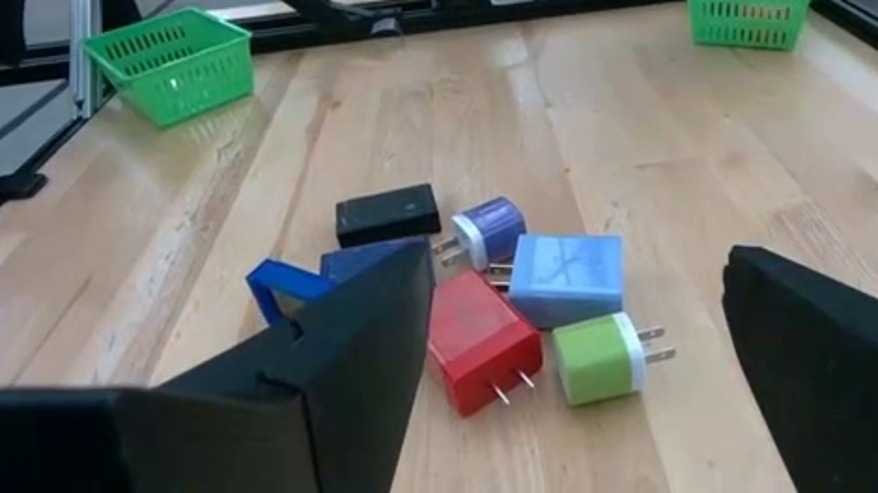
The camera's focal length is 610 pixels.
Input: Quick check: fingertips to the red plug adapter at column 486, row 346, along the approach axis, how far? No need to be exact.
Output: approx. 12 cm
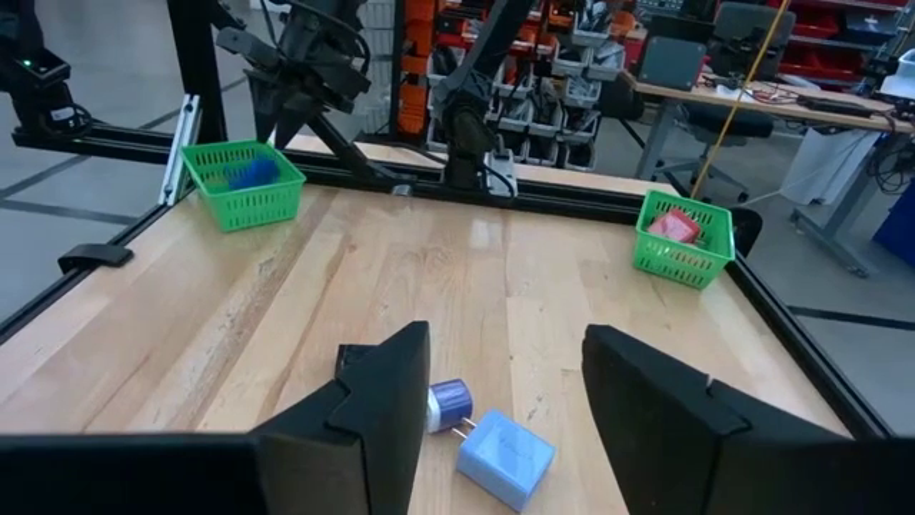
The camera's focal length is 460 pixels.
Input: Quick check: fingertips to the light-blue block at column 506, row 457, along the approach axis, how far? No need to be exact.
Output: approx. 15 cm
